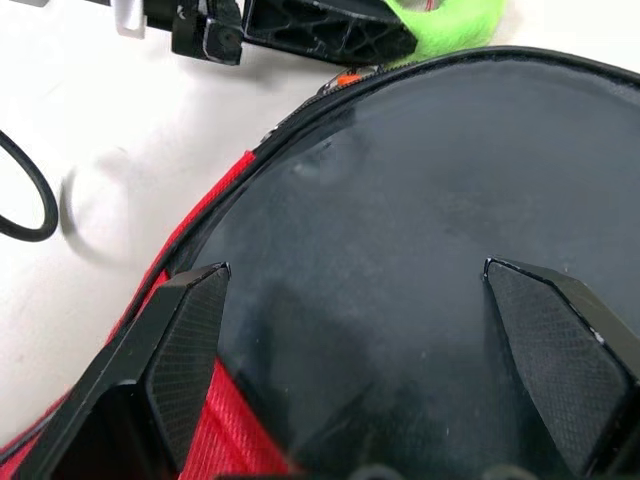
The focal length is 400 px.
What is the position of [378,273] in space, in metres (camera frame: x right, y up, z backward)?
(0.019, -0.010, -0.117)

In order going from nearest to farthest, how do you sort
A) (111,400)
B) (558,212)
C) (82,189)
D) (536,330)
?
(111,400) → (536,330) → (558,212) → (82,189)

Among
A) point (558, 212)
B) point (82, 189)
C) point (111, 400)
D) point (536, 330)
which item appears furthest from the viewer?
point (82, 189)

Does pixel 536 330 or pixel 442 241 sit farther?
pixel 442 241

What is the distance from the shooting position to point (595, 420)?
0.06 m

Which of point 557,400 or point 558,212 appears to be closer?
point 557,400

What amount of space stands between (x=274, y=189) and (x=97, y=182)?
0.390ft

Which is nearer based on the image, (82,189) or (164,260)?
(164,260)

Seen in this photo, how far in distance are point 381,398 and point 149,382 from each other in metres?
0.06

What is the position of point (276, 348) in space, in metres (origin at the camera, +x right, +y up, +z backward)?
(-0.011, -0.030, -0.109)

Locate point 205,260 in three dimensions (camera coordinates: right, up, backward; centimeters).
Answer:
(-3.4, -0.7, -12.4)

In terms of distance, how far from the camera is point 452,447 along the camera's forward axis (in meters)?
0.09

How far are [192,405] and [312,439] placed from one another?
3.3cm

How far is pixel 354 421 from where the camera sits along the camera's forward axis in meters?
0.10

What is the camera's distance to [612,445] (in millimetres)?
61

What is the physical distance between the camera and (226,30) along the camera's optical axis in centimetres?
15.9

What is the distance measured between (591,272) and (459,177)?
4.5 centimetres

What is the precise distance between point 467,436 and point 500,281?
1.52 inches

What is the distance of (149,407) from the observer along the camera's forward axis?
0.06 m

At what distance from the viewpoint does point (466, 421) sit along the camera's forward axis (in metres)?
0.09

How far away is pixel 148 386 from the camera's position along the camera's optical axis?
0.06 meters

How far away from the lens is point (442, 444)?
9.0 centimetres

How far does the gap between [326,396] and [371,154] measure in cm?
7.9
